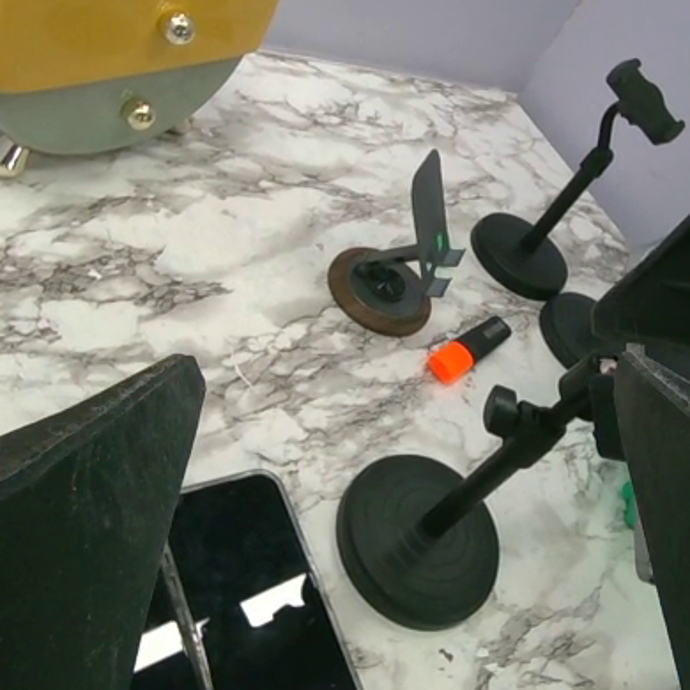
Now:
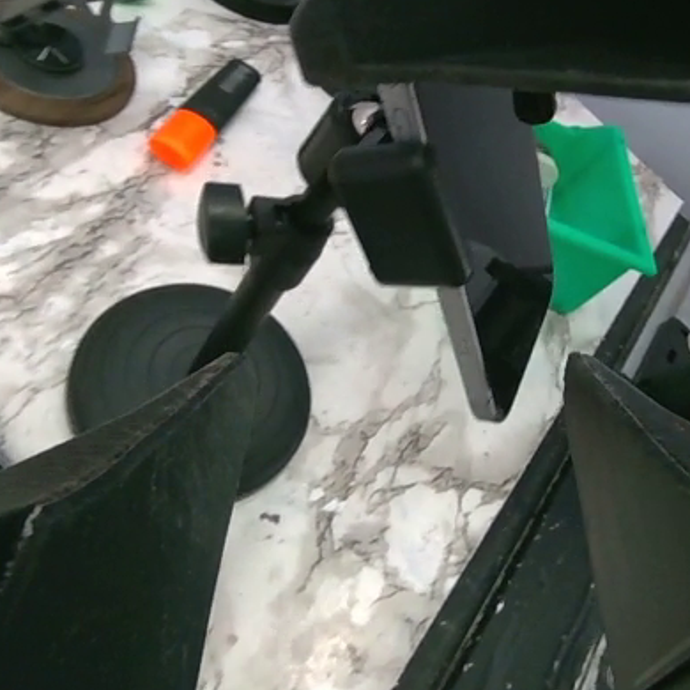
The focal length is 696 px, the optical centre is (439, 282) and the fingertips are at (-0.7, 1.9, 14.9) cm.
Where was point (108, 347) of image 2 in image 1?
[375, 486]
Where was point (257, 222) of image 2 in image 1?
[521, 416]
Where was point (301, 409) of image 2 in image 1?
[487, 581]
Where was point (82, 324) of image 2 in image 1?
[359, 465]
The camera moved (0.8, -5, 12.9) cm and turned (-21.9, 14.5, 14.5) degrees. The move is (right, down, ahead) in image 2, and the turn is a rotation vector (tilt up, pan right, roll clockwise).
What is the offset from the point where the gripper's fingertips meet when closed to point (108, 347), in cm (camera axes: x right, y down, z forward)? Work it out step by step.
Same point in image 1: (375, 486)
Lens distortion: small
Without the rotation = (375, 486) rotated by (21.9, -14.5, -14.5) degrees = (217, 251)
Parallax in x = 217 - 108 = 109 px
Pixels from centre = 217 - 439 = -222 px
Depth = (focal length * move right - pixels from centre * move ahead) / parallax = (696 * 0.8 - (-222) * 12.9) / 109 = (556.8 - (-2863.8)) / 109 = 3420.6 / 109 = 31.4 cm
Right of the camera = (x - centre x) * depth / focal length = (108 - 439) * 31.4 / 696 = -14.9 cm
Down from the camera = (y - centre y) * depth / focal length = (347 - 282) * 31.4 / 696 = 2.9 cm
Offset = (right, down, depth) - fingertips = (-14.9, 2.9, 31.4) - (-0.7, 1.9, 14.9) = (-14.2, 1.0, 16.5) cm
Between the fingers? no
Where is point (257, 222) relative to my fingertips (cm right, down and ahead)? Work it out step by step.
Same point in image 1: (521, 416)
Lens distortion: small
Without the rotation = (521, 416) rotated by (21.9, -14.5, -14.5) degrees = (340, 146)
Parallax in x = 340 - 257 = 83 px
Pixels from centre = 340 - 439 = -99 px
Depth = (focal length * move right - pixels from centre * move ahead) / parallax = (696 * 0.8 - (-99) * 12.9) / 83 = (556.8 - (-1277.1)) / 83 = 1833.9 / 83 = 22.1 cm
Right of the camera = (x - centre x) * depth / focal length = (257 - 439) * 22.1 / 696 = -5.8 cm
Down from the camera = (y - centre y) * depth / focal length = (222 - 282) * 22.1 / 696 = -1.9 cm
Offset = (right, down, depth) - fingertips = (-5.8, -1.9, 22.1) - (-0.7, 1.9, 14.9) = (-5.1, -3.8, 7.2) cm
Between the fingers? no
